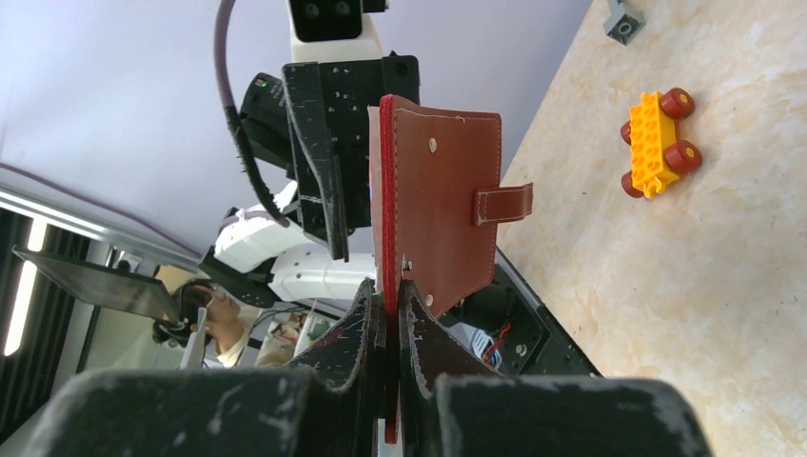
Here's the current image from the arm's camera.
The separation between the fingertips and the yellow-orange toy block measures 30.6 cm.
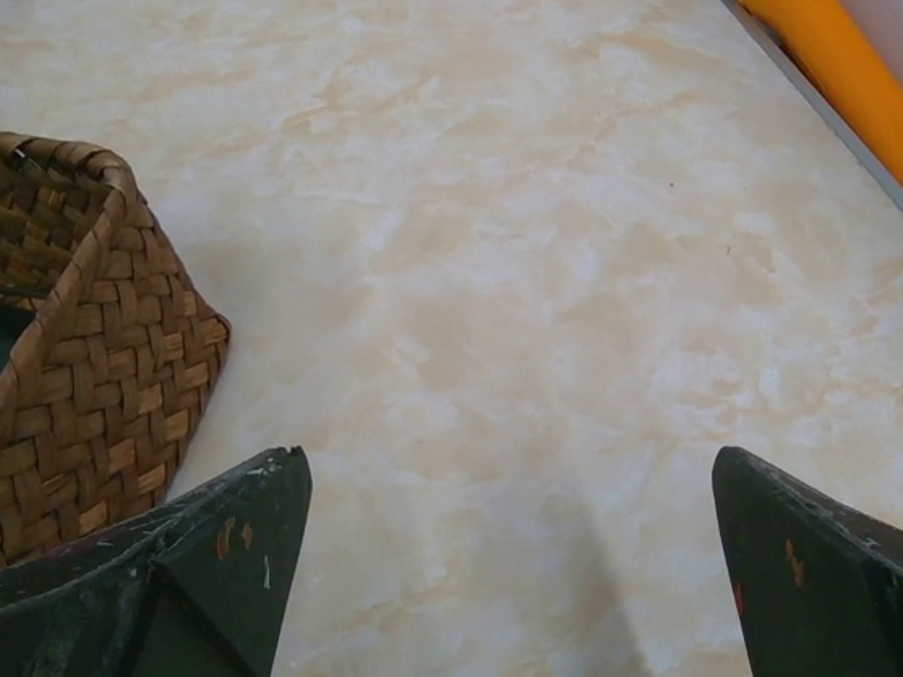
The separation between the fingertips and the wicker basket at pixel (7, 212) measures 18.2 cm.
